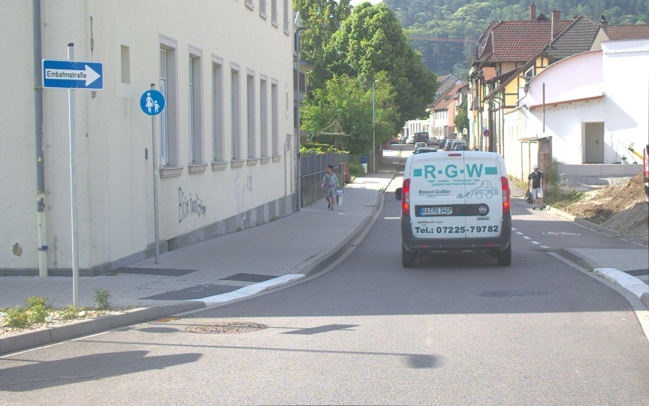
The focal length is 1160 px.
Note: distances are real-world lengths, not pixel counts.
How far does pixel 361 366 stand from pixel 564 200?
37078 mm

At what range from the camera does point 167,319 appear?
12194 mm

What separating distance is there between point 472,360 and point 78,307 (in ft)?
17.3

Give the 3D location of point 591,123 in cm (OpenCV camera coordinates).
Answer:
(1340, -372, 5777)

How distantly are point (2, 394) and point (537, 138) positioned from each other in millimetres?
48202

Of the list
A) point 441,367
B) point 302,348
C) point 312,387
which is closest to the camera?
point 312,387

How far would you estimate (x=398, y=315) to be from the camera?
1209 centimetres

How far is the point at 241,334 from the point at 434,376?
2.93 meters

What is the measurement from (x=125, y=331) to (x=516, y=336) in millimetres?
3820

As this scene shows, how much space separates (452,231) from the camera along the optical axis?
58.2 ft

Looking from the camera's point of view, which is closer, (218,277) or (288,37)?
(218,277)

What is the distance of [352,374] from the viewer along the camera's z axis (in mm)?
8677

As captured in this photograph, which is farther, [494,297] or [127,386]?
[494,297]

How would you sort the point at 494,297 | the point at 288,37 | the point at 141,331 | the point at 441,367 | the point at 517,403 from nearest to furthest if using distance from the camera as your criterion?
the point at 517,403, the point at 441,367, the point at 141,331, the point at 494,297, the point at 288,37

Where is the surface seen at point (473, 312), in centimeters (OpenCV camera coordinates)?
(158, 118, 1209)

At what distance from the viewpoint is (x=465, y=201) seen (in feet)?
58.0

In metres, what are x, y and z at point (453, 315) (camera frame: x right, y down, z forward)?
(1.36, 1.20, 11.95)

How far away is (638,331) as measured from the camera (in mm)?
10489

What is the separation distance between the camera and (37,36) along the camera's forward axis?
1593 cm

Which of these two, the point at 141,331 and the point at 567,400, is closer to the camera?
the point at 567,400

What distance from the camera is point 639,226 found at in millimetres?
29257

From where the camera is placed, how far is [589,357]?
9.13 metres

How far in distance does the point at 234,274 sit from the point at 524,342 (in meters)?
7.43
